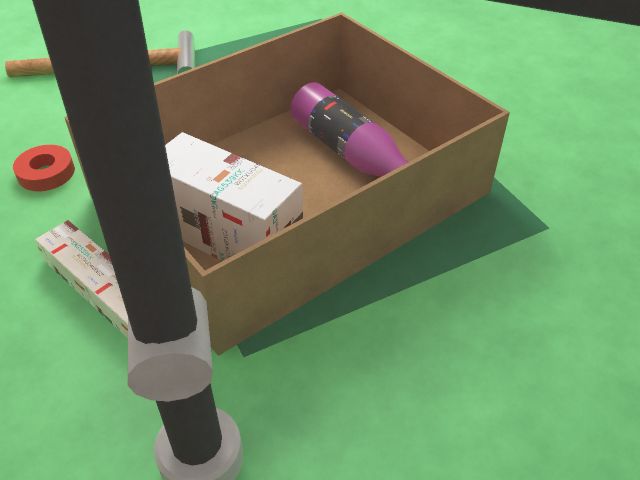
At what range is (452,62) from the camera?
3.443ft

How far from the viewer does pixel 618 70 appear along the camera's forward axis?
3.389 ft

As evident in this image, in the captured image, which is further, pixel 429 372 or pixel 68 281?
pixel 68 281

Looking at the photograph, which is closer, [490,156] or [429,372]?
[429,372]

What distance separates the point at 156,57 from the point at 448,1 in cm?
53.4

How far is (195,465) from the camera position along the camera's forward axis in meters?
0.546

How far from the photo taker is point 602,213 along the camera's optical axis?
80.7 cm

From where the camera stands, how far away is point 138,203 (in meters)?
0.340

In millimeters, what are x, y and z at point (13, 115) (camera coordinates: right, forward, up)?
(-439, 950, 178)

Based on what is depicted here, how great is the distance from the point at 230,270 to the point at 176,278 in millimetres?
202

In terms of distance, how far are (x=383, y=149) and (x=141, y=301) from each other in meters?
0.475

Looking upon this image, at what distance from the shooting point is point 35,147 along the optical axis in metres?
0.867

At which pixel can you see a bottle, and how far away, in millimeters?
(346, 130), 830 millimeters

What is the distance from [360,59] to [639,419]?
0.568 metres

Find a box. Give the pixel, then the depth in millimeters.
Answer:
[228,198], 672 millimeters

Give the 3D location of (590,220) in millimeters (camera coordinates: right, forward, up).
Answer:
(325, 798, 23)

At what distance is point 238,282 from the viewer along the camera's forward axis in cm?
61.3

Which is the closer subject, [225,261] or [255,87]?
[225,261]

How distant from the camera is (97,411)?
0.619 m
